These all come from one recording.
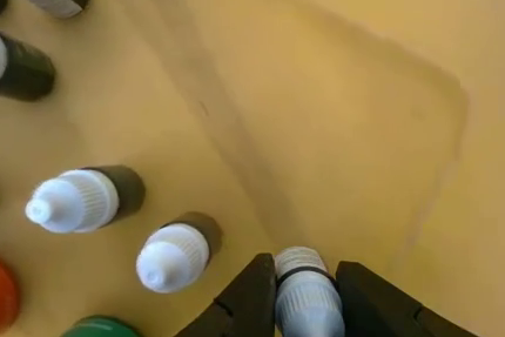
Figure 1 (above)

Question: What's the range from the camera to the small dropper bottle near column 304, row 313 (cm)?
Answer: 8.7cm

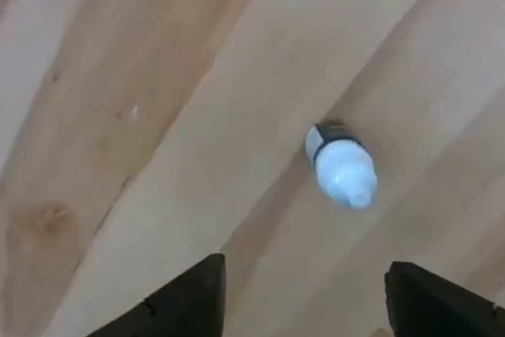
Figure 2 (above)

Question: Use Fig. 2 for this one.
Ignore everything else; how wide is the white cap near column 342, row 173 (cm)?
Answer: 1.8cm

